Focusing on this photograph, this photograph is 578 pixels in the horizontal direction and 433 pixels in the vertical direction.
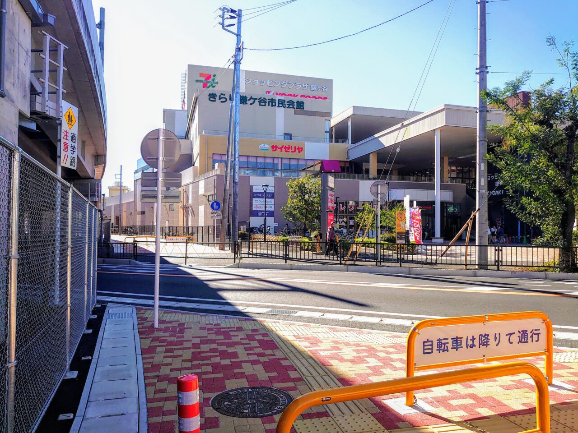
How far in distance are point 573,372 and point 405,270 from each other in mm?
13223

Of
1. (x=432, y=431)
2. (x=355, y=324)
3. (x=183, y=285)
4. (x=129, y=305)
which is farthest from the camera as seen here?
(x=183, y=285)

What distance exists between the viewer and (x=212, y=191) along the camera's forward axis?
43594 mm

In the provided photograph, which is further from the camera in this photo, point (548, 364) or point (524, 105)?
point (524, 105)

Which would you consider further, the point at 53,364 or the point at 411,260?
the point at 411,260

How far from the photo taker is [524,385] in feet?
17.5

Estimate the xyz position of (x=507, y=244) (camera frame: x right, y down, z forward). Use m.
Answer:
(19.62, 2.50, 41.34)

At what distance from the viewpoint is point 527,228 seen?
44625 millimetres

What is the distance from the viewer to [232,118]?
38094 mm

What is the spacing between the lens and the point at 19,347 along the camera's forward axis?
4312mm

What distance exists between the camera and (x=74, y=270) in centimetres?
681

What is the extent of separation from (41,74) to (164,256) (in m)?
15.1

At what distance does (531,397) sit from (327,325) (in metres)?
4.24

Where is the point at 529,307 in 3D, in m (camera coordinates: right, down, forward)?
(5.32, 2.02, 10.17)

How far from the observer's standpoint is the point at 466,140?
145ft

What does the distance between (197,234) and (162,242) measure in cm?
1335

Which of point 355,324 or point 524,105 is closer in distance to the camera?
point 355,324

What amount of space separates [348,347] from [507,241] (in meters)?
40.4

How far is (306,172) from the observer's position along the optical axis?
51.9 metres

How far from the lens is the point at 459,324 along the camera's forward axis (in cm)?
471

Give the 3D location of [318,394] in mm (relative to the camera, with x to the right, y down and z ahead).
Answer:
(182, 1095, 2828)

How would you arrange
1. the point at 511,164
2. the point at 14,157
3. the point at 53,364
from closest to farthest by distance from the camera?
the point at 14,157 → the point at 53,364 → the point at 511,164

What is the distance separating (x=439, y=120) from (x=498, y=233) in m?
12.7
